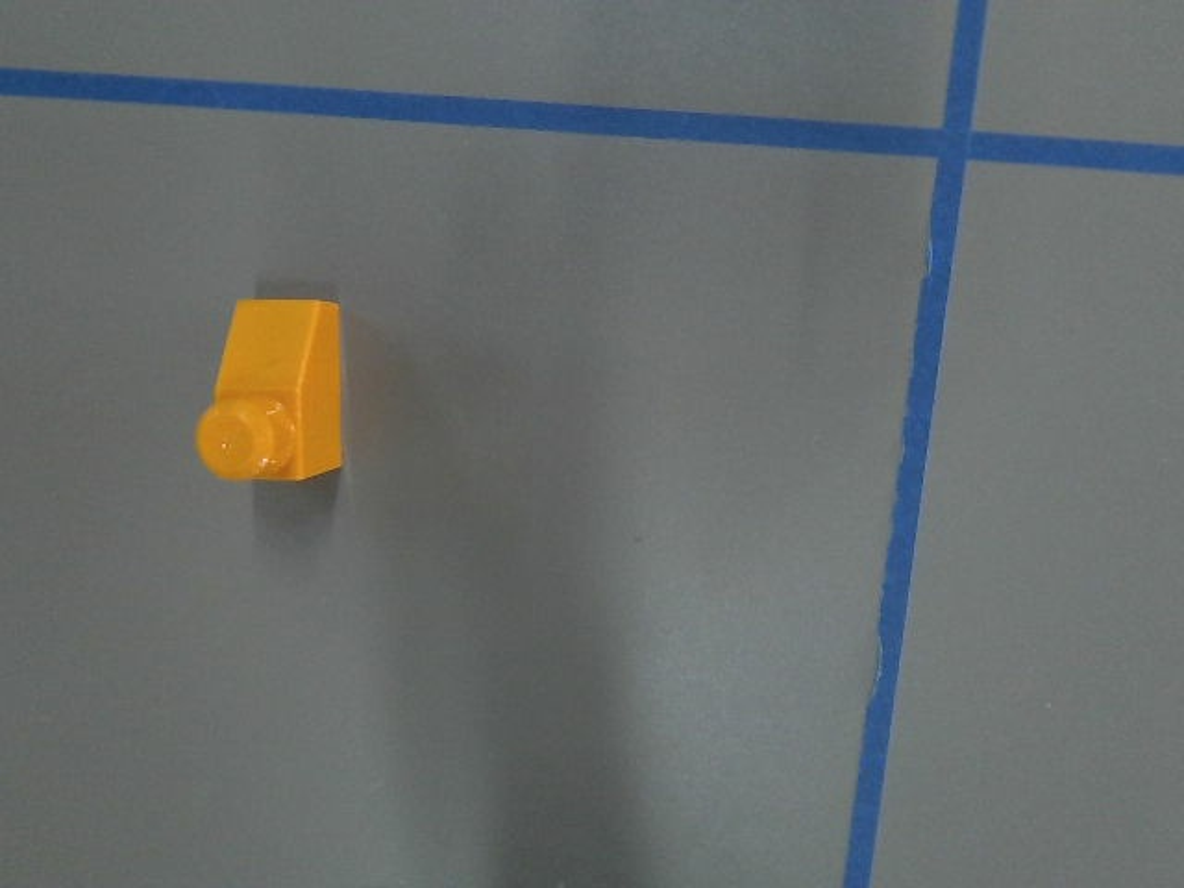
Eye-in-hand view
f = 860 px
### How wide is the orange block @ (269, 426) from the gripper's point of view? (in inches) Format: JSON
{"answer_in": 1.7}

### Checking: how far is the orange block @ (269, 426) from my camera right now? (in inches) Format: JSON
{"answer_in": 11.1}

